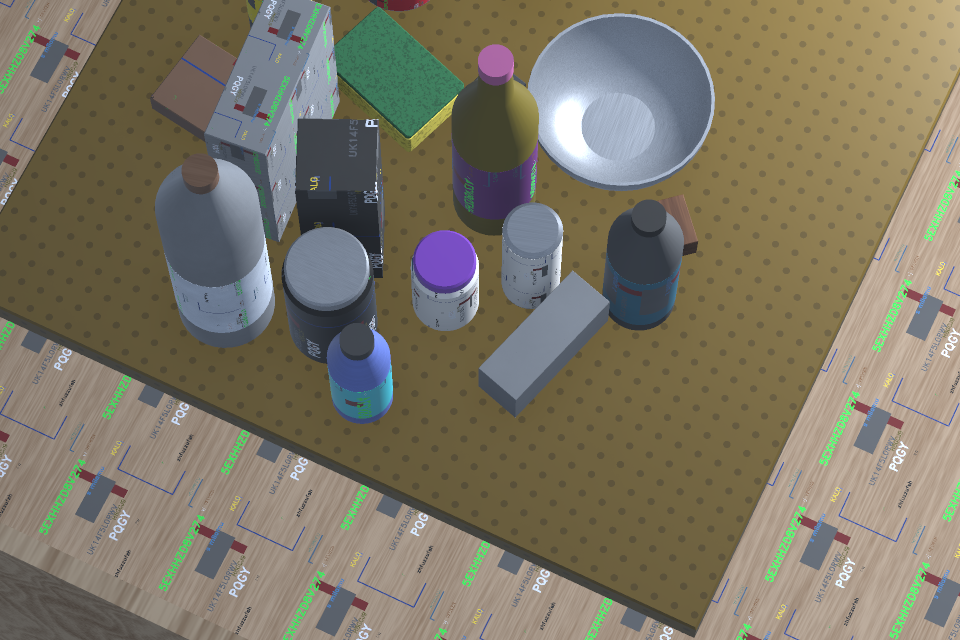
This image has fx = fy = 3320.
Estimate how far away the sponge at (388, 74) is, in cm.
311.4
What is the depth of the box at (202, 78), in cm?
316.6
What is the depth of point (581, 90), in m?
3.079
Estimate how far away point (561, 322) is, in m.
2.956
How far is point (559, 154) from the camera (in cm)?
303.9
